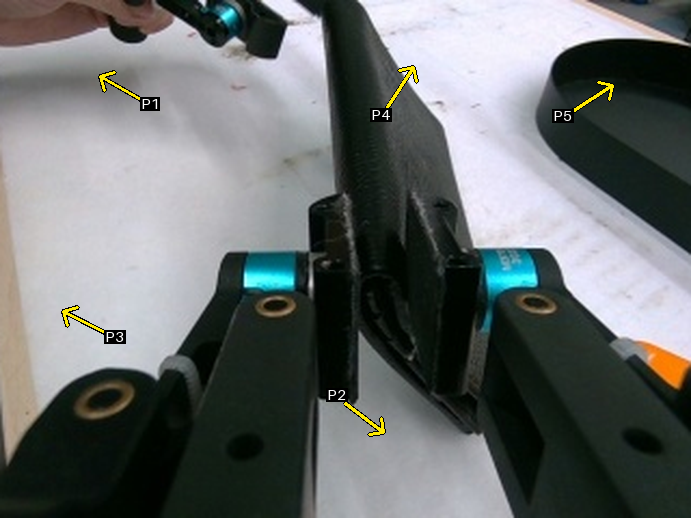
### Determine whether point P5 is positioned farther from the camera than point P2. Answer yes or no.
Yes

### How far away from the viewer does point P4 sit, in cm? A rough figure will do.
35 cm

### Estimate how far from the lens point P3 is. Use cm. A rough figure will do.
19 cm

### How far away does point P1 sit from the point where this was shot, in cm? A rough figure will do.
32 cm

